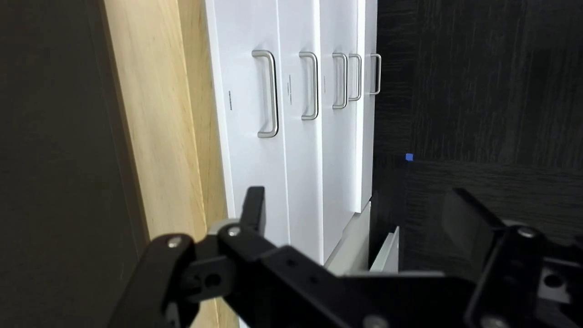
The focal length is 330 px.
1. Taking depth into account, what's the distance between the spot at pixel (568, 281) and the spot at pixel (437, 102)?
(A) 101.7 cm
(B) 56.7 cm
(A) 101.7 cm
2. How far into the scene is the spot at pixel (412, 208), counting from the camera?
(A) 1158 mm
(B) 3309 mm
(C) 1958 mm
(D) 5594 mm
(A) 1158 mm
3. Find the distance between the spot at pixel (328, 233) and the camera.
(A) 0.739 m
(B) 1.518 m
(A) 0.739 m
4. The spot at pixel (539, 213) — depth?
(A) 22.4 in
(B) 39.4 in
(B) 39.4 in
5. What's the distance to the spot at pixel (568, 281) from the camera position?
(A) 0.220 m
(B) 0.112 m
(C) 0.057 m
(B) 0.112 m
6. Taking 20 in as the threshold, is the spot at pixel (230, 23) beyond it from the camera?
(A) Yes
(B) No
(B) No
